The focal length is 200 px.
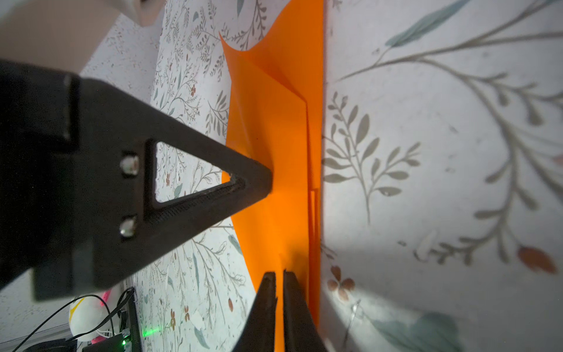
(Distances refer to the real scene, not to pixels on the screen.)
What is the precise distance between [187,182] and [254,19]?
0.167m

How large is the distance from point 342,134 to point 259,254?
82 mm

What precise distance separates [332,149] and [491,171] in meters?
0.053

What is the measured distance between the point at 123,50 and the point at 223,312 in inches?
21.34

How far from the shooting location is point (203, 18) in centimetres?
23.6

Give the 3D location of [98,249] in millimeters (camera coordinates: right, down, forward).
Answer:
(-57, 23, 61)

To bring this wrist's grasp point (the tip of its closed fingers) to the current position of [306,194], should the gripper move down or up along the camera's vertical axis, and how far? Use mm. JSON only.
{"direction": "up", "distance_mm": 40}

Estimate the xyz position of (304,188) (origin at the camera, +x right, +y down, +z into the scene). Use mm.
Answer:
(12, 8, 99)

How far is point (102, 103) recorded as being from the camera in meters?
0.060

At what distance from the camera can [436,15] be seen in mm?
68

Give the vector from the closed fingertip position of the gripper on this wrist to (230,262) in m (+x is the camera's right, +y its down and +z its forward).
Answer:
(-0.037, 0.014, 0.054)

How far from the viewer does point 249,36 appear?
0.512 ft

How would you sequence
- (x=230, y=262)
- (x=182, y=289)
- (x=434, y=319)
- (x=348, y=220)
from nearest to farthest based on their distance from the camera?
(x=434, y=319), (x=348, y=220), (x=230, y=262), (x=182, y=289)

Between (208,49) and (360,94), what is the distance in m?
0.195

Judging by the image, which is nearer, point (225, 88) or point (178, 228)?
point (178, 228)

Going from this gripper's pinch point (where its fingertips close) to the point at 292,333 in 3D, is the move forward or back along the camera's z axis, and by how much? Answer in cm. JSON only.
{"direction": "back", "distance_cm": 3.4}

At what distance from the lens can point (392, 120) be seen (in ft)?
0.247

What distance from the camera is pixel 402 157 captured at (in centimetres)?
7.2

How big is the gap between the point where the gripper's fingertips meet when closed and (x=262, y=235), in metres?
0.032

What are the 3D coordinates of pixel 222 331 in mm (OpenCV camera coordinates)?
(-43, 113, 148)

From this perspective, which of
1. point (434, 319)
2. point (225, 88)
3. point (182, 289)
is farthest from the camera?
point (182, 289)

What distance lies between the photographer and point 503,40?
5.6 centimetres

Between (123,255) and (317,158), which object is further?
(317,158)

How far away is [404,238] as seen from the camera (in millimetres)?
69

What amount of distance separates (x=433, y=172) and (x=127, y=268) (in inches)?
4.26

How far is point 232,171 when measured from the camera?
0.096m
